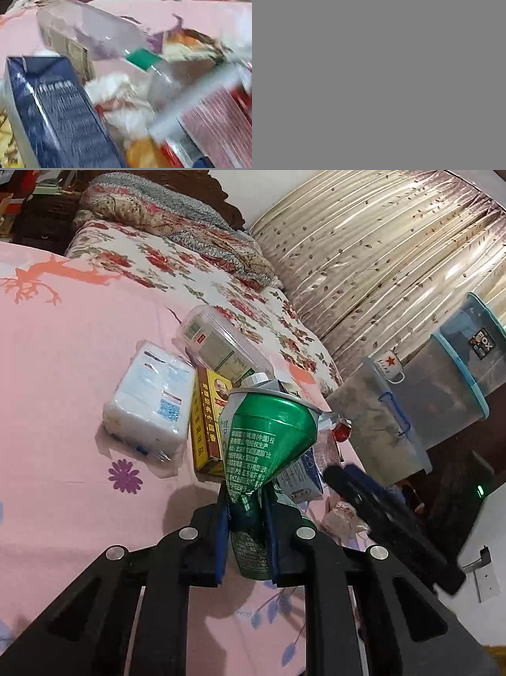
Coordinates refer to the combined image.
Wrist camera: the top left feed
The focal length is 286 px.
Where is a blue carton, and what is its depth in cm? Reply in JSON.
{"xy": [63, 141], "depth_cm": 15.0}
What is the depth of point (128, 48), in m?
0.24
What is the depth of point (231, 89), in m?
0.17
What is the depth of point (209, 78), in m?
0.18
